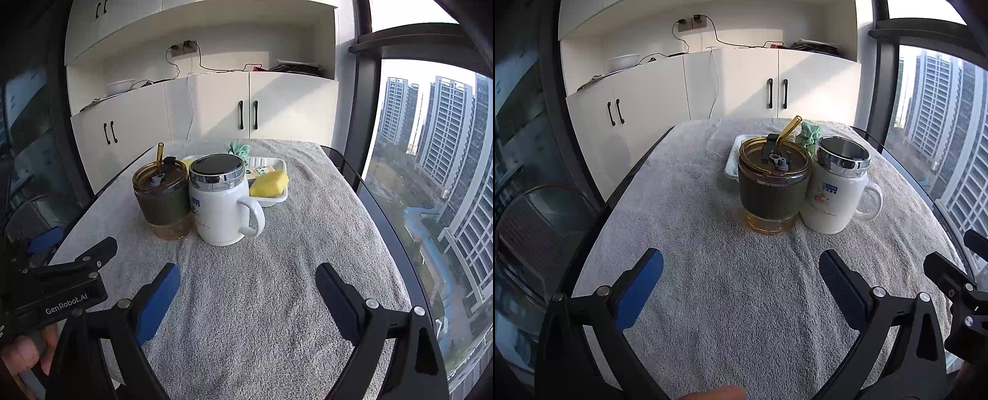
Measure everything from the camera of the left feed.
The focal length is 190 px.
The green cloth seen at (241,149) is at a depth of 0.377m.
Point (321,299) is at a depth of 0.211m.
Point (117,296) is at a depth of 0.203m.
Point (257,127) is at a depth of 0.755m.
Point (159,233) is at a depth of 0.285m.
